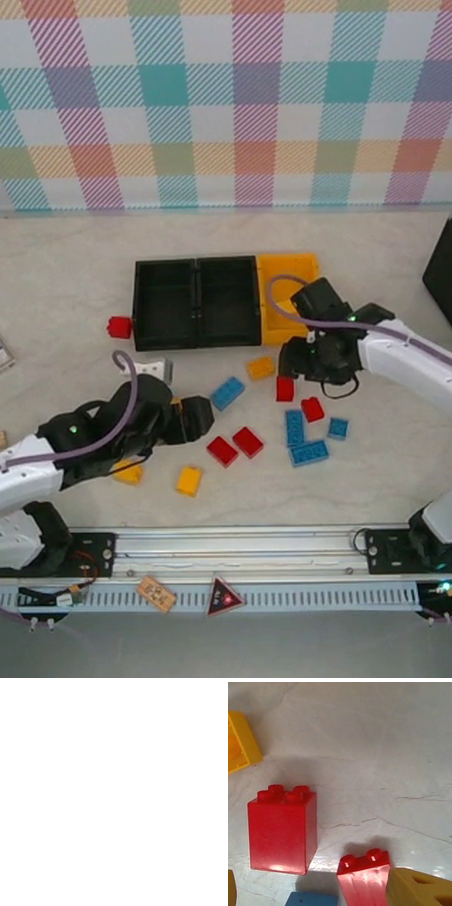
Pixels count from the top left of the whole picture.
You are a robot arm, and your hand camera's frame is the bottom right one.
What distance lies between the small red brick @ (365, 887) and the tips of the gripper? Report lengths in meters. 0.07 meters
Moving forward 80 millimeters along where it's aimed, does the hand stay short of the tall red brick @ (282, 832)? No
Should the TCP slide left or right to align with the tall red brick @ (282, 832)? Left
